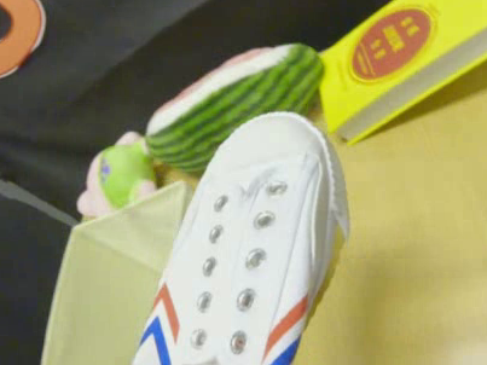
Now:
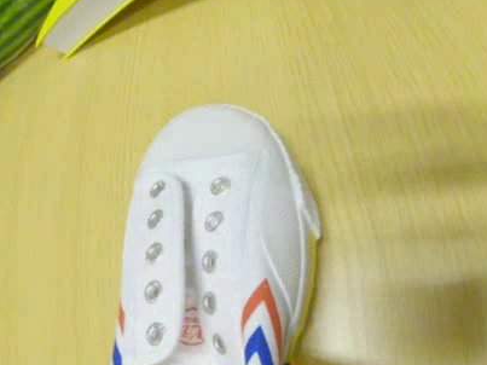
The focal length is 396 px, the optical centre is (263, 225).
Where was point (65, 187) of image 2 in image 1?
[412, 242]
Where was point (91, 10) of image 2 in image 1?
[385, 105]
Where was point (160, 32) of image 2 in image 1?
[442, 125]
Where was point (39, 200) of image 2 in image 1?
[385, 252]
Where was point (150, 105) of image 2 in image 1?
[466, 181]
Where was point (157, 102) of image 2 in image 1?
[471, 178]
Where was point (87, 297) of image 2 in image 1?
[457, 315]
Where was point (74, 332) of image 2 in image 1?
[447, 342]
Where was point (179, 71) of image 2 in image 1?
[478, 157]
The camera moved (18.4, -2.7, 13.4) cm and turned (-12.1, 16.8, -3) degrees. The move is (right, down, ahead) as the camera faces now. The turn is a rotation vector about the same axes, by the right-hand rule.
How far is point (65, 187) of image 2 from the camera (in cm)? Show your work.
Match in image 1: (412, 242)
Lens distortion: too large to triangulate
Depth by eye ≈ 27.2 cm
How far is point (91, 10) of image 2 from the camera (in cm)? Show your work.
Match in image 1: (385, 105)
Lens distortion: too large to triangulate
Depth by eye ≈ 27.9 cm
